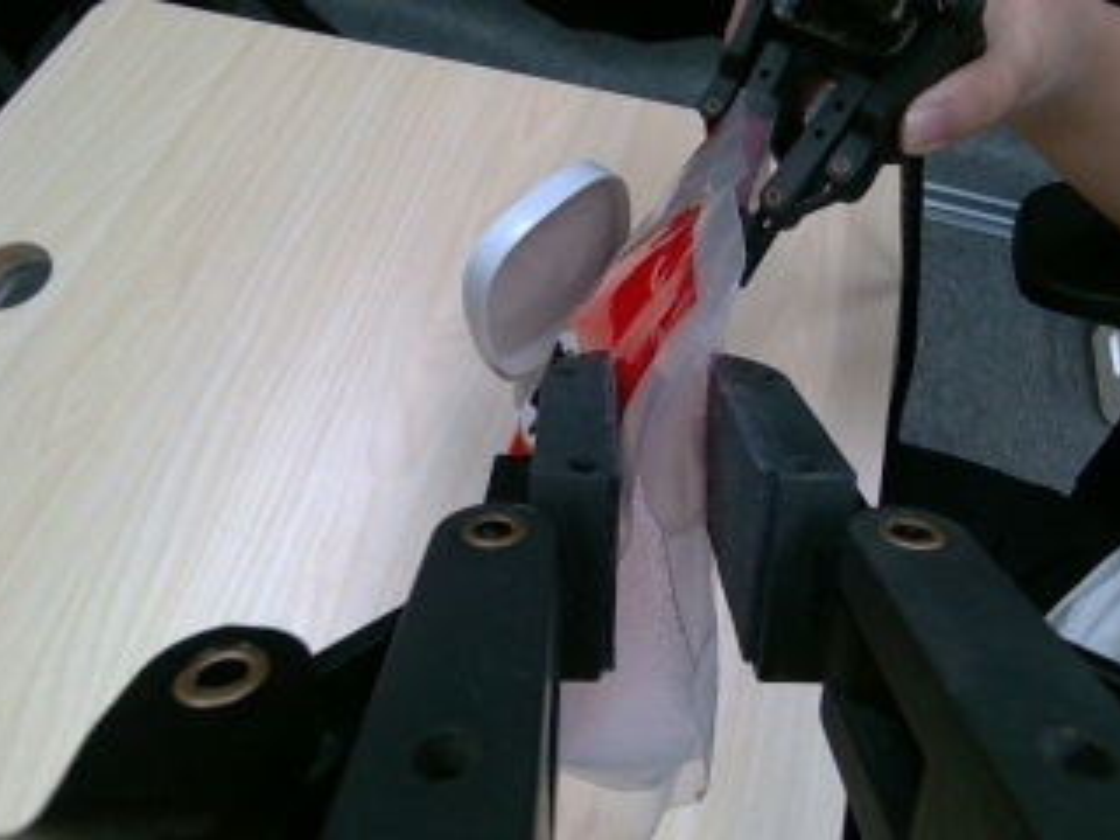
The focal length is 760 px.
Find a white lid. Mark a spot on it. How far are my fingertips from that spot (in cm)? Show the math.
Where the fingertips would meet: pixel (676, 433), depth ≈ 11.2 cm
White lid: pixel (544, 253), depth ≈ 25.8 cm
Forward = object depth − fingertip depth = 25.8 − 11.2 = 14.6 cm
Right of the fingertips ≈ -3.2 cm
Down from the fingertips ≈ -5.8 cm
Distance = √(forward² + right² + down²) = √(14.6² + (-3.2)² + (-5.8)²) = 16.0 cm
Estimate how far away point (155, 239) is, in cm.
45.7
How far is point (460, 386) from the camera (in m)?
0.418
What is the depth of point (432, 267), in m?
0.454
